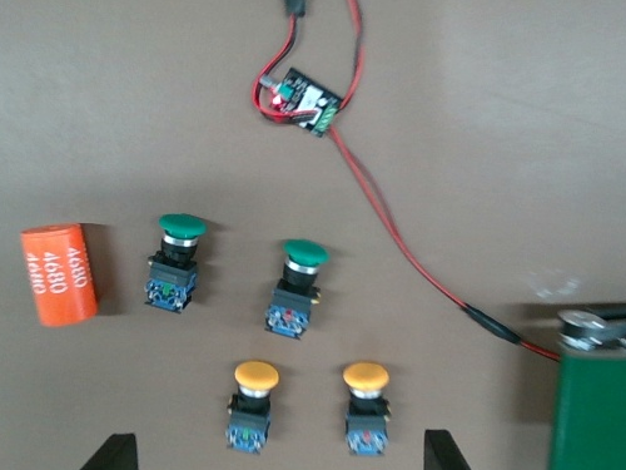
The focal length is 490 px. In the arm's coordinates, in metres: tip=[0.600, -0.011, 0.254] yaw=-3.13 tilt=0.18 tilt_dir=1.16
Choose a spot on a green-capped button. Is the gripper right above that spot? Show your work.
Green-capped button: pixel (308, 253)
Going straight down, the gripper lands at: (323, 261)
Offset right in the picture ~ -0.013 m
Offset up in the picture ~ 0.006 m
Picture right, in the arm's axes = (cos(yaw), sin(yaw)) = (cos(-3.13), sin(-3.13)) = (-1.000, -0.012)
Picture up, in the arm's axes = (-sin(yaw), cos(yaw)) = (0.012, -1.000)
Move = offset right * picture right + offset up * picture up = -0.013 * (-1.000, -0.012) + 0.006 * (0.012, -1.000) = (0.013, -0.006) m
New position = tip + move = (0.600, -0.011) + (0.013, -0.006) = (0.613, -0.017) m
Length of the move = sqrt(0.013**2 + (-0.006)**2) = 0.014 m
Lined up (within 0.02 m)? 0.014 < 0.02, so yes
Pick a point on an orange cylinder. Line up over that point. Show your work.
Orange cylinder: pixel (58, 268)
Going straight down, the gripper lands at: (323, 261)
Offset right in the picture ~ -0.219 m
Offset up in the picture ~ -0.002 m
Picture right, in the arm's axes = (cos(yaw), sin(yaw)) = (cos(-3.13), sin(-3.13)) = (-1.000, -0.012)
Picture up, in the arm's axes = (-sin(yaw), cos(yaw)) = (0.012, -1.000)
Move = offset right * picture right + offset up * picture up = -0.219 * (-1.000, -0.012) + (-0.002) * (0.012, -1.000) = (0.219, 0.005) m
New position = tip + move = (0.600, -0.011) + (0.219, 0.005) = (0.819, -0.006) m
Length of the move = sqrt(0.219**2 + 0.005**2) = 0.219 m
Lined up already (within 0.02 m)? 0.219 >= 0.02, so no
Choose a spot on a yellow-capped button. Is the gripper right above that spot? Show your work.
Yellow-capped button: pixel (367, 377)
Going straight down, the gripper lands at: (323, 261)
Offset right in the picture ~ 0.036 m
Offset up in the picture ~ -0.105 m
Picture right, in the arm's axes = (cos(yaw), sin(yaw)) = (cos(-3.13), sin(-3.13)) = (-1.000, -0.012)
Picture up, in the arm's axes = (-sin(yaw), cos(yaw)) = (0.012, -1.000)
Move = offset right * picture right + offset up * picture up = 0.036 * (-1.000, -0.012) + (-0.105) * (0.012, -1.000) = (-0.037, 0.105) m
New position = tip + move = (0.600, -0.011) + (-0.037, 0.105) = (0.563, 0.094) m
Length of the move = sqrt((-0.037)**2 + 0.105**2) = 0.111 m
Lined up (within 0.02 m)? 0.111 >= 0.02, so no
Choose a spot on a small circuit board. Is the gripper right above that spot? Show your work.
Small circuit board: pixel (298, 93)
Going straight down, the gripper lands at: (323, 261)
Offset right in the picture ~ -0.018 m
Offset up in the picture ~ 0.132 m
Picture right, in the arm's axes = (cos(yaw), sin(yaw)) = (cos(-3.13), sin(-3.13)) = (-1.000, -0.012)
Picture up, in the arm's axes = (-sin(yaw), cos(yaw)) = (0.012, -1.000)
Move = offset right * picture right + offset up * picture up = -0.018 * (-1.000, -0.012) + 0.132 * (0.012, -1.000) = (0.020, -0.132) m
New position = tip + move = (0.600, -0.011) + (0.020, -0.132) = (0.620, -0.143) m
Length of the move = sqrt(0.020**2 + (-0.132)**2) = 0.134 m
Lined up (within 0.02 m)? 0.134 >= 0.02, so no
